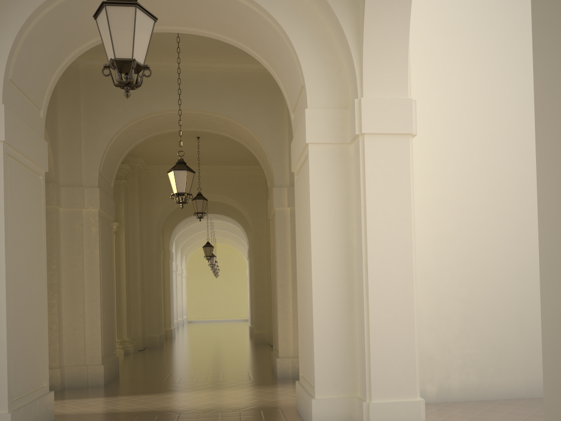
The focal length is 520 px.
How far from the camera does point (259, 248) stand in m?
19.4

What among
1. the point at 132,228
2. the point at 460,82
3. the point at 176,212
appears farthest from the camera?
the point at 176,212

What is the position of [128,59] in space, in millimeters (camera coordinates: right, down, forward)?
(-1182, -1155, 4287)

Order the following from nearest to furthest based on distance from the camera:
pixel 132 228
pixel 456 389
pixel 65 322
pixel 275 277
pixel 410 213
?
pixel 410 213
pixel 456 389
pixel 65 322
pixel 275 277
pixel 132 228

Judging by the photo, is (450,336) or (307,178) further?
(450,336)

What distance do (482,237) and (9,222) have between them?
6.66 meters

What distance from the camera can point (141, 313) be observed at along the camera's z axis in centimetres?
1776

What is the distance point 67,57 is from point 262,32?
2.82 metres

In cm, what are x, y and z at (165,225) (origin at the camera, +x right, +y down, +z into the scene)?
(-519, 71, 2366)

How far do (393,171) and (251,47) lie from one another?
10.2 feet

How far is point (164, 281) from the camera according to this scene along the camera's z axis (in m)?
23.2

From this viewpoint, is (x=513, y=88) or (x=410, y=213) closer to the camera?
(x=410, y=213)

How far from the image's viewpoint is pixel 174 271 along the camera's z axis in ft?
106

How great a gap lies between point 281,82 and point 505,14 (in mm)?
3831

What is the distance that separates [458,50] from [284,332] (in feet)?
19.8

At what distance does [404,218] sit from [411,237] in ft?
0.81

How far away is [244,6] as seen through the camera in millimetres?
7137

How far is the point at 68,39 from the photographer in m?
7.50

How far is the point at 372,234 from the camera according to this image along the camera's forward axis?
241 inches

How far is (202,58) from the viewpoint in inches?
441

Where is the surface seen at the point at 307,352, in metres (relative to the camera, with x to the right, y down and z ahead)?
(0.36, 1.87, 6.70)

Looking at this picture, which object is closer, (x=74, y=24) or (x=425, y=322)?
(x=74, y=24)

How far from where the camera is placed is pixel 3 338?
5884 mm
